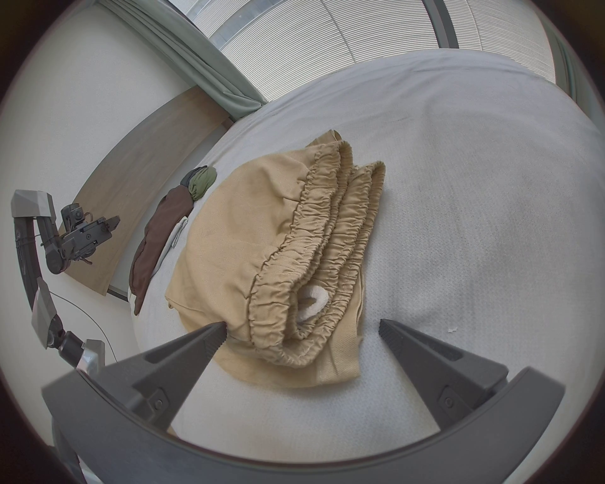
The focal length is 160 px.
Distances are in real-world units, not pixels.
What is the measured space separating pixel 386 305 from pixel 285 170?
135 mm

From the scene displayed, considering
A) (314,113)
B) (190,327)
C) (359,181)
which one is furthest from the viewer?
(314,113)

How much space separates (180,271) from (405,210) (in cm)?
22.2

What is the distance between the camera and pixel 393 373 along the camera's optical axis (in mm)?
62

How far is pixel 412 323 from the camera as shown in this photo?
0.070 meters

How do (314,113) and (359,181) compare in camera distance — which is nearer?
(359,181)

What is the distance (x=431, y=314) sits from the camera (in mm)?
67

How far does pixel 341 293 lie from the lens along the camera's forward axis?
93mm

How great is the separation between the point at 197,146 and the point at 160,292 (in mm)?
1075

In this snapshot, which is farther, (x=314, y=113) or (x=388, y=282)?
(x=314, y=113)

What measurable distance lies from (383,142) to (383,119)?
0.059 m

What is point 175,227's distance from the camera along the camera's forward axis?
36.8 centimetres

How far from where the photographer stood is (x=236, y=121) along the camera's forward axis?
41.55 inches

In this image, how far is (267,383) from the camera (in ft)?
0.296

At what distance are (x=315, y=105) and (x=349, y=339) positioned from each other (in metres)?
0.471

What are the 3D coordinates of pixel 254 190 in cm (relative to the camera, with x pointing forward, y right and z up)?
(17.0, -5.1, 5.8)

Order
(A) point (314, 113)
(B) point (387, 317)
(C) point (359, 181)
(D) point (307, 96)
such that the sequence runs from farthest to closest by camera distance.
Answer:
1. (D) point (307, 96)
2. (A) point (314, 113)
3. (C) point (359, 181)
4. (B) point (387, 317)

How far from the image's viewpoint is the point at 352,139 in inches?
6.91

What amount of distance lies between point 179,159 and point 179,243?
84.5cm

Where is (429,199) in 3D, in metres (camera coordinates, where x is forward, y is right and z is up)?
(0.095, 0.090, 0.030)

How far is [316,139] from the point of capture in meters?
0.186

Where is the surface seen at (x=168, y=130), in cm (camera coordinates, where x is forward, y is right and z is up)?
(72.3, -84.0, 71.2)
